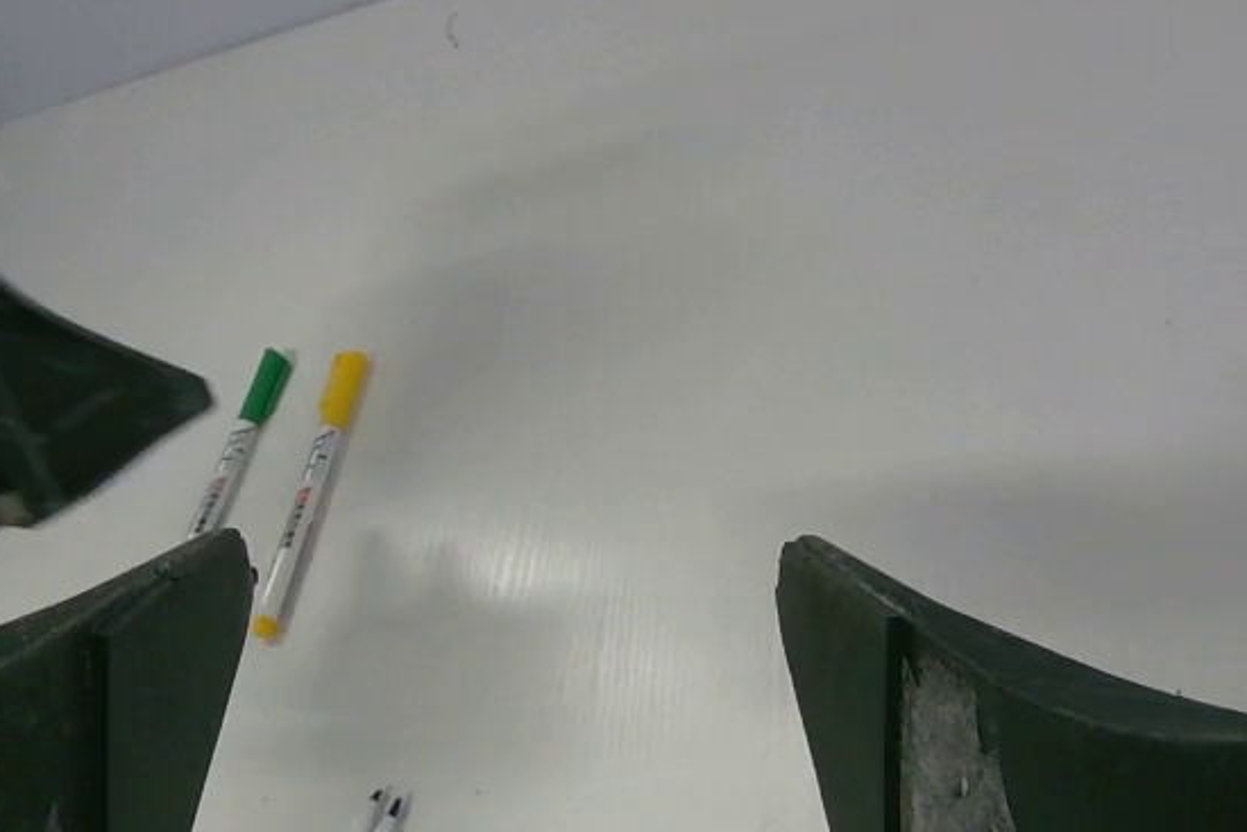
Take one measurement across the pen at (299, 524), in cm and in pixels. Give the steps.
Real span: about 14.0 cm
Opposite edges: (263, 637), (355, 352)
Span in pixels = sqrt((355 - 263)^2 + (637 - 352)^2) = 299 px
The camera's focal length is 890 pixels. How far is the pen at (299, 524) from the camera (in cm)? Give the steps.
Distance = focal length * real span / span in pixels = 890 * 14.0 / 299 = 41.7 cm
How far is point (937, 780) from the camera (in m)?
0.088
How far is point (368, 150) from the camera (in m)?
0.520
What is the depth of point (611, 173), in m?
0.428
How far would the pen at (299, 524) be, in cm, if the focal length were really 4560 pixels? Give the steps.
Distance = focal length * real span / span in pixels = 4560 * 14.0 / 299 = 213.5 cm
